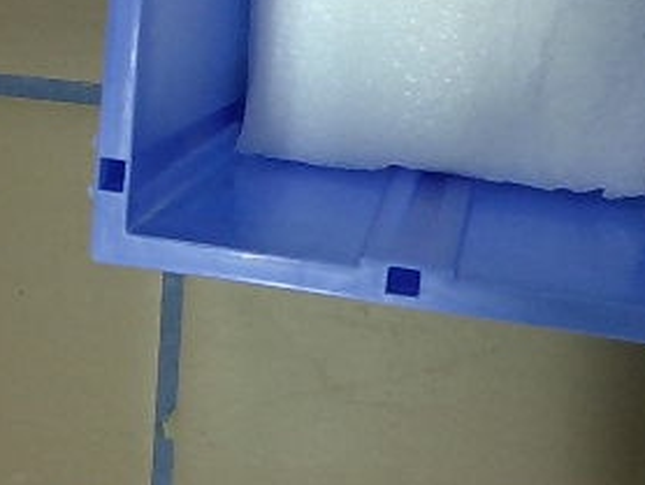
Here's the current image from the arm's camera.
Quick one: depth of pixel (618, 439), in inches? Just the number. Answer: 19.0
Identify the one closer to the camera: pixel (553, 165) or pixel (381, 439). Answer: pixel (553, 165)
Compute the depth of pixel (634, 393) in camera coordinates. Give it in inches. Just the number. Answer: 18.7
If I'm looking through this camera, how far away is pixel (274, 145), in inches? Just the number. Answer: 17.2
